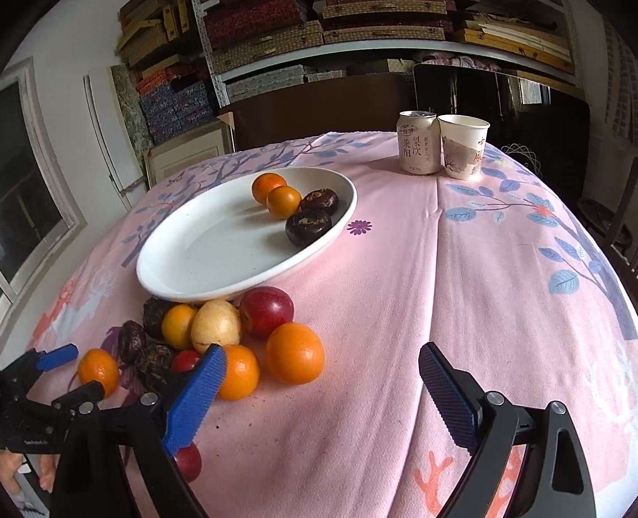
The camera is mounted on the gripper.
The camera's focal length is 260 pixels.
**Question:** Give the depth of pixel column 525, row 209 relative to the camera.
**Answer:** 21.8 cm

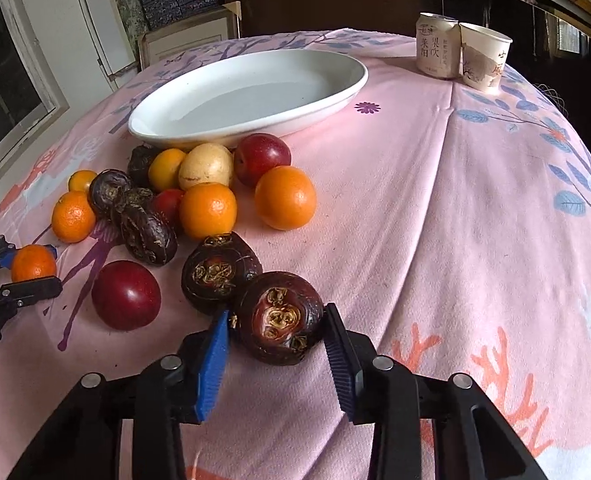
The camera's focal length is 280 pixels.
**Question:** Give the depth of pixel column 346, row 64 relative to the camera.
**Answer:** 26.5 cm

